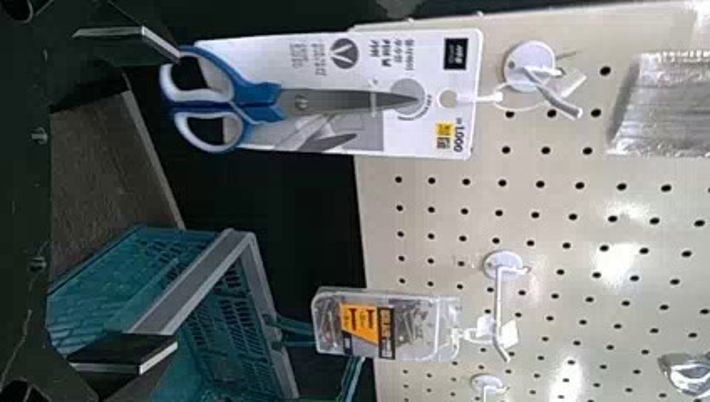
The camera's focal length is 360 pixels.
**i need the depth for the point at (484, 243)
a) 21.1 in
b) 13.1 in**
b

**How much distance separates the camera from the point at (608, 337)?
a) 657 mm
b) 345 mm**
b

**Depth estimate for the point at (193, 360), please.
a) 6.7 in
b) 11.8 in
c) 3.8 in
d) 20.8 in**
d

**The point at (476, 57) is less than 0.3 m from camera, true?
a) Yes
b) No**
a

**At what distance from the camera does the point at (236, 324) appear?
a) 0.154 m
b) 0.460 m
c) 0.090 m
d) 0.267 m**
b

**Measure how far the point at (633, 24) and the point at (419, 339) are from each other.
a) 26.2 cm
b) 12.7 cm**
a

